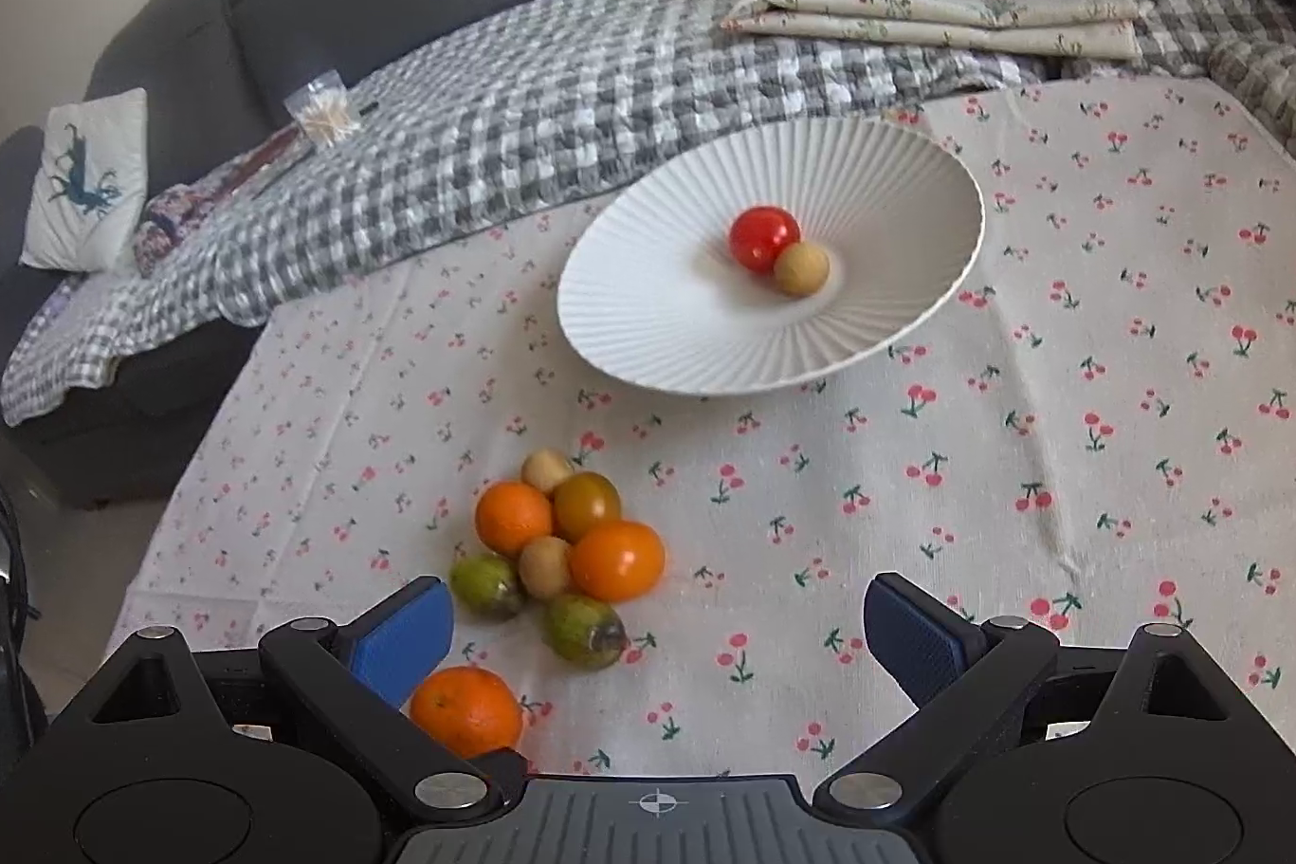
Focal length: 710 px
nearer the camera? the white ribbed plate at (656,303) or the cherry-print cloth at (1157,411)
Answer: the cherry-print cloth
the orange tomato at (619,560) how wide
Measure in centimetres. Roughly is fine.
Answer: 4 centimetres
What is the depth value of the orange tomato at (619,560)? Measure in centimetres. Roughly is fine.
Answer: 26 centimetres
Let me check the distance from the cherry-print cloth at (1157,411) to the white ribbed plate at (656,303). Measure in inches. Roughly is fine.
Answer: 10 inches
